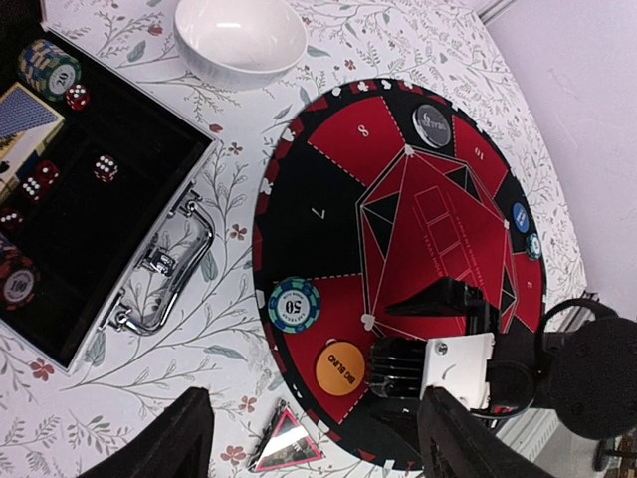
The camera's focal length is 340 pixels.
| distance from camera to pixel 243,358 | 9.9 in. |
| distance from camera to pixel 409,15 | 18.8 in. |
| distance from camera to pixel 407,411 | 9.5 in. |
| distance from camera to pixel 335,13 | 15.4 in. |
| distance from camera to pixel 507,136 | 20.4 in. |
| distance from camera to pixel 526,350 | 7.5 in. |
